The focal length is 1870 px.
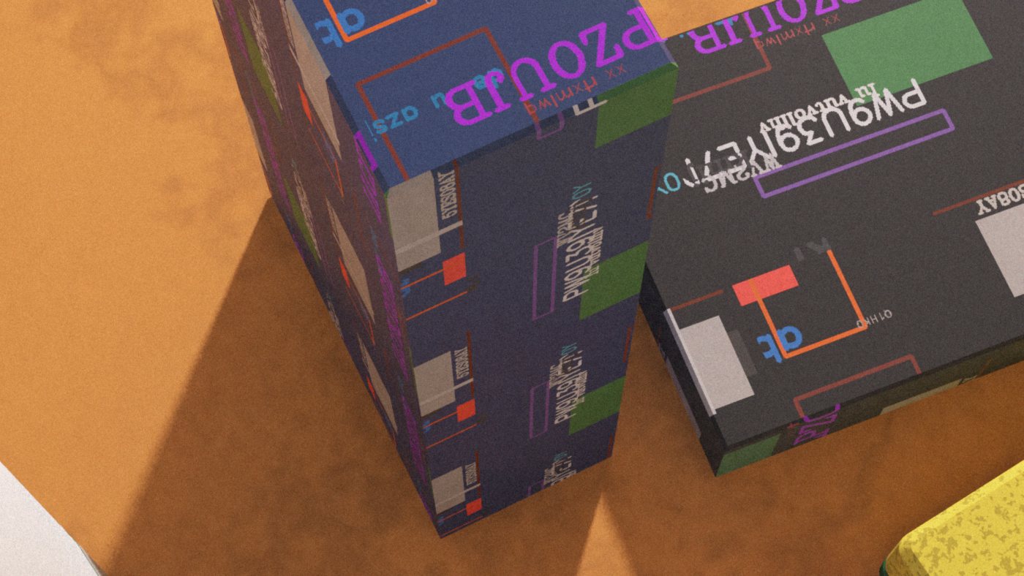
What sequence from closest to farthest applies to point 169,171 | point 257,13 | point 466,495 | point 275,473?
point 257,13
point 466,495
point 275,473
point 169,171

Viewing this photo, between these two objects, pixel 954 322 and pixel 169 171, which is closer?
pixel 954 322

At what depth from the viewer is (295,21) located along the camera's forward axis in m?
0.23

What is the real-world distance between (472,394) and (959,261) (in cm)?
12.8

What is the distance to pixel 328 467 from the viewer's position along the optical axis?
393mm

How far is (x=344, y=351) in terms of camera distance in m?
0.40

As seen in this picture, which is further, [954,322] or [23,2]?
[23,2]

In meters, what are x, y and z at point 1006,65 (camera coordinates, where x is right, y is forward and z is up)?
(0.107, 0.404, 0.048)

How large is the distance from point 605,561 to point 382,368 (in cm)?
7.7

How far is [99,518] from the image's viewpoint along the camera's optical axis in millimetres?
389

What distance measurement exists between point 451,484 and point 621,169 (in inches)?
4.62

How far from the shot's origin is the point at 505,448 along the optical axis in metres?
0.35

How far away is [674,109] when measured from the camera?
0.40m

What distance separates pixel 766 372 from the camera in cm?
37.9

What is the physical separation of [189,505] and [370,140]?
18.3 centimetres

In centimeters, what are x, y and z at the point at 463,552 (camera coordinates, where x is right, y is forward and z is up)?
(-1.0, 38.7, -5.5)

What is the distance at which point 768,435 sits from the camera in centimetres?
37.5

